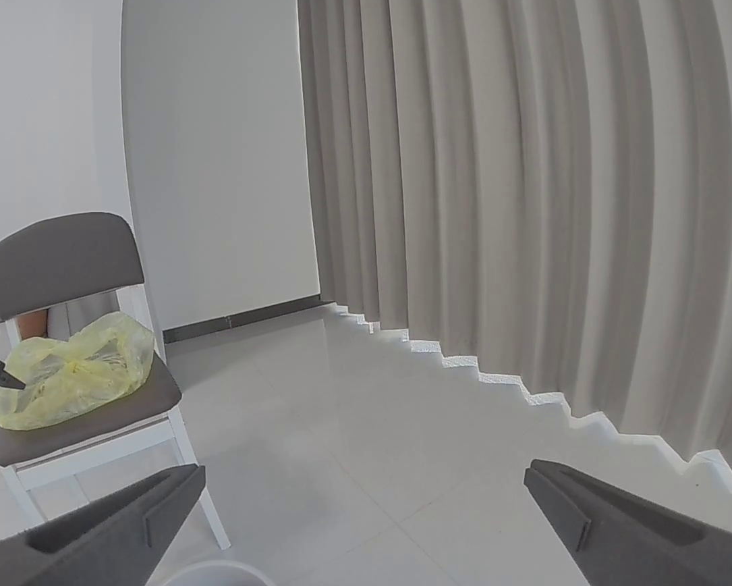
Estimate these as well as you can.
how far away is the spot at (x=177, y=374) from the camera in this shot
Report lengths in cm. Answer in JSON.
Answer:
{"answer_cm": 162.9}
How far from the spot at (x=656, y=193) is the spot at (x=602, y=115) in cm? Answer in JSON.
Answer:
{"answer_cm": 26.2}
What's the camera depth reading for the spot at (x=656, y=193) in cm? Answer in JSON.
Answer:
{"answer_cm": 72.0}
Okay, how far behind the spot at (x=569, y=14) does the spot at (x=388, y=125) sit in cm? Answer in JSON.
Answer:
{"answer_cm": 86.8}
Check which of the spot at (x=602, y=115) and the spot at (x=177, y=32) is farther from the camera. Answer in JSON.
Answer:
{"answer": "spot at (x=177, y=32)"}
